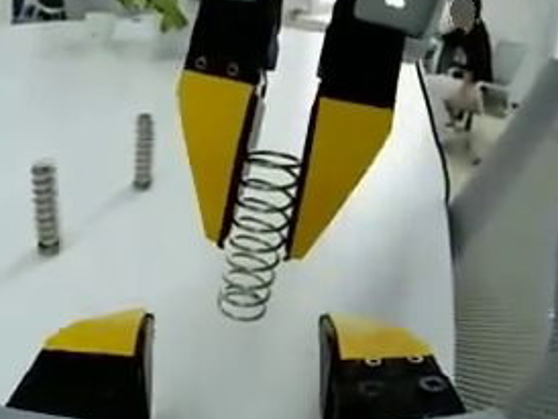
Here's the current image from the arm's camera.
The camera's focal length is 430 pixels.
The spot at (x=442, y=332) has a depth from the camera of 226 mm.
The actual distance between the spot at (x=381, y=184) and the spot at (x=45, y=218) is close to 293 mm.
From the viewpoint of this photo, the spot at (x=294, y=228) is 119 mm away.
The distance between the camera and the spot at (x=129, y=96) comes out to 537 mm.
Given the spot at (x=51, y=308) and the spot at (x=265, y=116), the farther one from the lens is the spot at (x=265, y=116).
